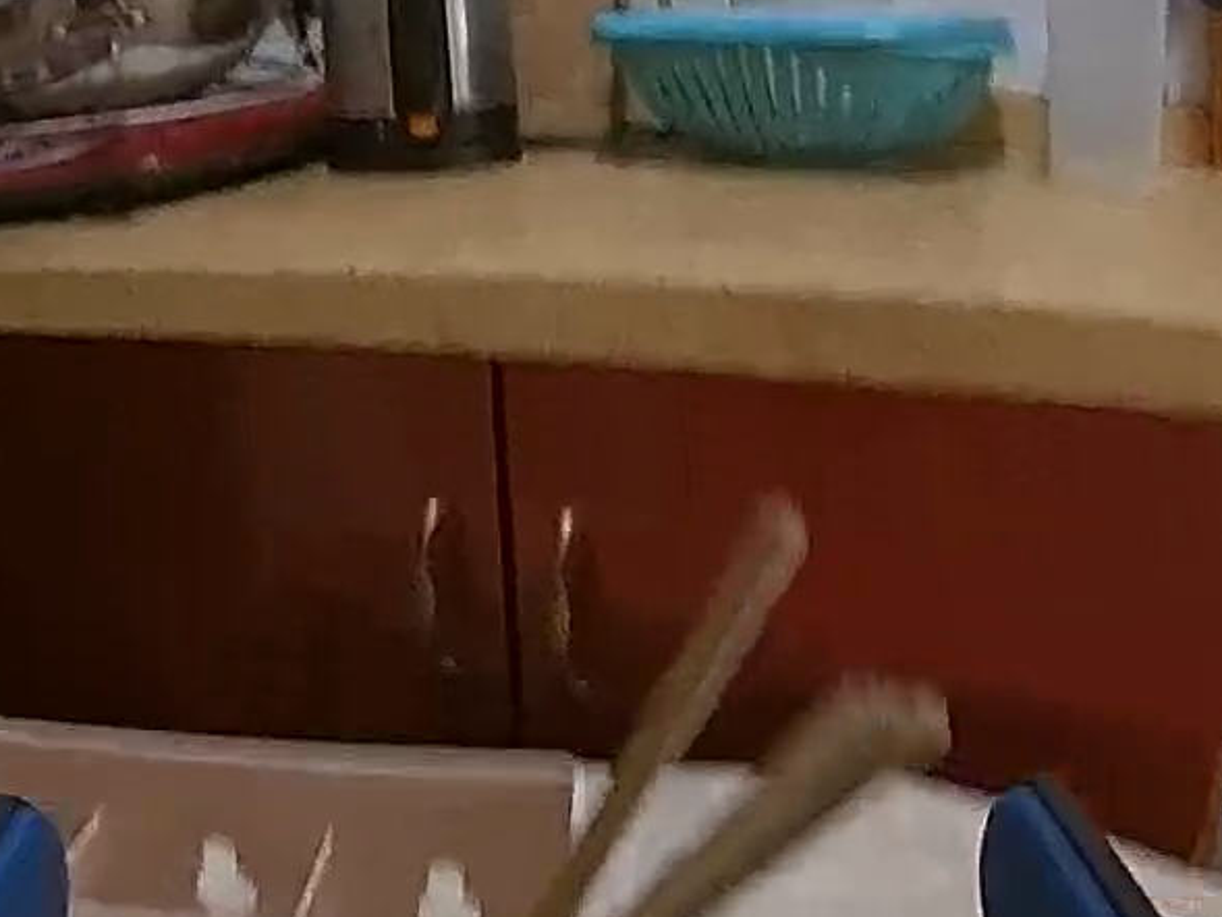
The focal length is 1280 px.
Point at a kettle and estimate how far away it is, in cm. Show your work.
Position in the image: (420, 59)
Opposite edges: (322, 16), (509, 13)
Apparent span = √((509 - 322)² + (16 - 13)²) = 187 px
True span ≈ 13.6 cm
Depth = focal length × true span / apparent span = 1280 × 13.6 / 187 = 93.1 cm
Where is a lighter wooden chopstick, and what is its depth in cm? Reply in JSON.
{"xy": [857, 733], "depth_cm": 16.5}
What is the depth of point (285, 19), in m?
0.97
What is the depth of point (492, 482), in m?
0.63
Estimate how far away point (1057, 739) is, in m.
0.56
